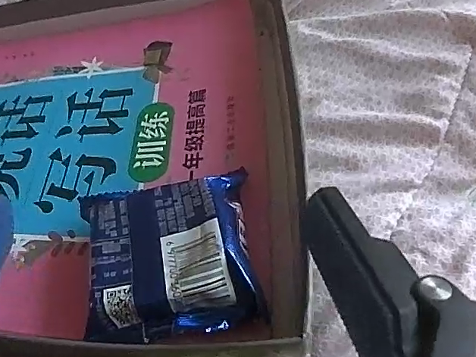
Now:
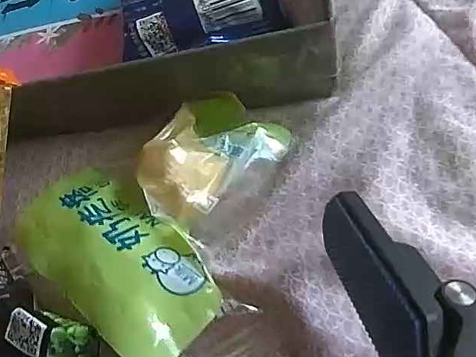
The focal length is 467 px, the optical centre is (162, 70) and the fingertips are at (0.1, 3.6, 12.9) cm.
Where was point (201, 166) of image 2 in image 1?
out of view
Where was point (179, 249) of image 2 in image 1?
out of view
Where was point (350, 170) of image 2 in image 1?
out of view
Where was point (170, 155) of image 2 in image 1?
out of view
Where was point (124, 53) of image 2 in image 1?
[88, 323]
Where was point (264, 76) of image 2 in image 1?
out of view
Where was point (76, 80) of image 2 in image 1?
[38, 345]
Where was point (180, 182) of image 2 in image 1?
out of view
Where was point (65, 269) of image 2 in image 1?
out of view
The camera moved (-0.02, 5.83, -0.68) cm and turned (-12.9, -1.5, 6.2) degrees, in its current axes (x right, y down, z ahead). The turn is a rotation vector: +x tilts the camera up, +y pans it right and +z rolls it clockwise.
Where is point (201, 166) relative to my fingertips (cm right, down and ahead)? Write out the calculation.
Match in image 1: out of view, so can't triangulate
Depth ≈ 14.1 cm
Right of the camera = (x - centre x) · depth / focal length = (201 - 162) · 14.1 / 467 = 1.2 cm
Down from the camera = (y - centre y) · depth / focal length = (166 - 70) · 14.1 / 467 = 2.9 cm
From the fingertips = (right, down, depth) - fingertips = (1.2, 2.9, 14.1) - (0.1, 3.6, 12.9) = (1.1, -0.7, 1.2) cm
Between the fingers? maybe
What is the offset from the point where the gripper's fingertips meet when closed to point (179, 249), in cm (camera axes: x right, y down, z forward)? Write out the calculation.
Match in image 1: out of view, so can't triangulate
Depth ≈ 12.8 cm
Right of the camera ≈ 0.5 cm
Down from the camera ≈ 5.2 cm
From the fingertips = (right, down, depth) - fingertips = (0.5, 5.2, 12.8) - (0.1, 3.6, 12.9) = (0.4, 1.6, -0.1) cm
Between the fingers? maybe
